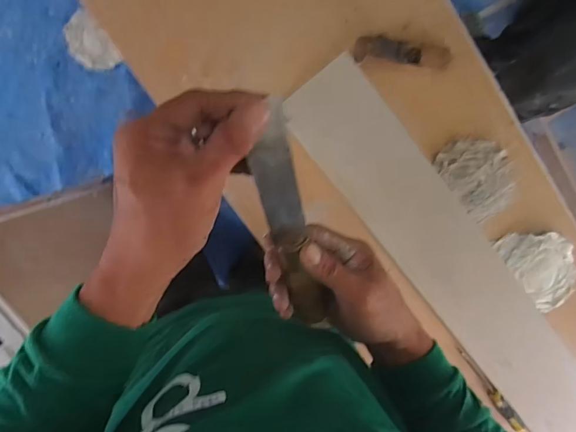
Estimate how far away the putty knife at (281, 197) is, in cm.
33.3
